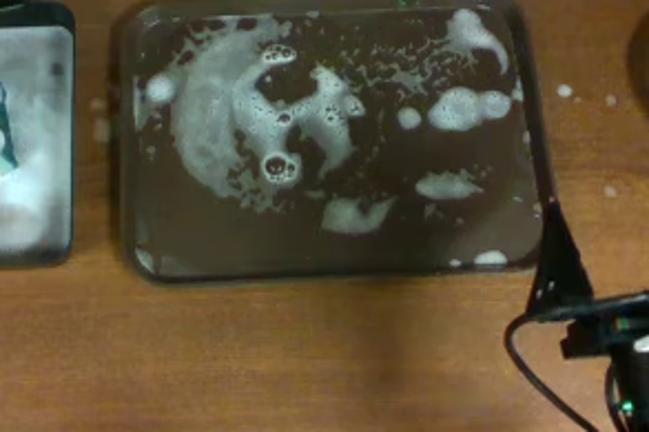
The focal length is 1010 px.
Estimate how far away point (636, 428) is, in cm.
64.0
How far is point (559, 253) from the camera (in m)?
0.667
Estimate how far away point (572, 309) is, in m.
0.642
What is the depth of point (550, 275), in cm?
69.3
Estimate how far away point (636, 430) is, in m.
0.656
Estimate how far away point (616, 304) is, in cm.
63.8
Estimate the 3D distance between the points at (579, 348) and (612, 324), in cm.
3.8
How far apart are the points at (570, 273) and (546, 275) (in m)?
0.045
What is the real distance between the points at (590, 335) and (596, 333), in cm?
1.0
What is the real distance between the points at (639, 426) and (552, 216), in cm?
14.5
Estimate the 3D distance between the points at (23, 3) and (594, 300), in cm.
41.3
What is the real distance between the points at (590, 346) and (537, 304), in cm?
4.3
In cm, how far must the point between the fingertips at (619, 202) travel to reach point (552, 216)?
5.3
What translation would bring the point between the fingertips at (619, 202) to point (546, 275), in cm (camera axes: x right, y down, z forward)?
-5.5, 4.9, -1.2
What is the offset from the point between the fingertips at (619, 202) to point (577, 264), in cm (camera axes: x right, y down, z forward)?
-4.6, 3.7, -5.1
